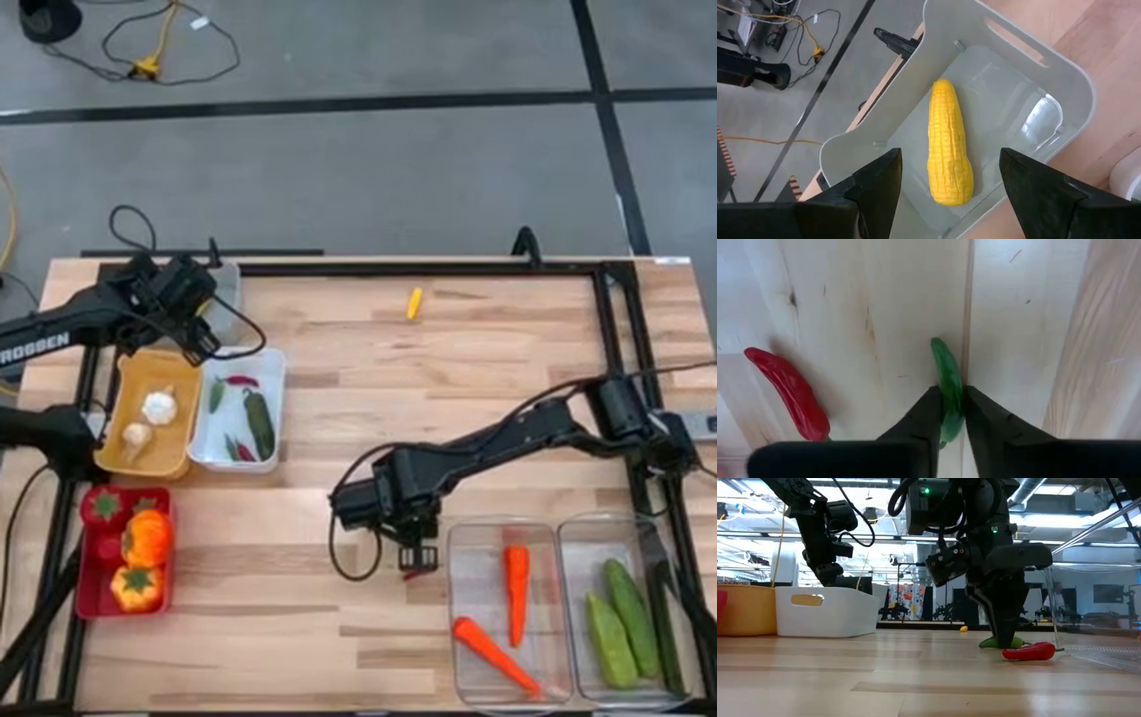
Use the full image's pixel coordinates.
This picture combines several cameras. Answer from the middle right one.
| direct distance the small green chili at (944, 368)–the red chili at (790, 395) | 7.7 centimetres |
| direct distance the surface at (735, 467)–the surface at (785, 419) | 6.3 centimetres |
| direct distance the surface at (902, 414)–the surface at (1030, 254) | 9.7 centimetres |
| direct distance the surface at (720, 295)–the surface at (1084, 276) | 15.3 centimetres |
| depth at the surface at (785, 419) | 12.3 centimetres |
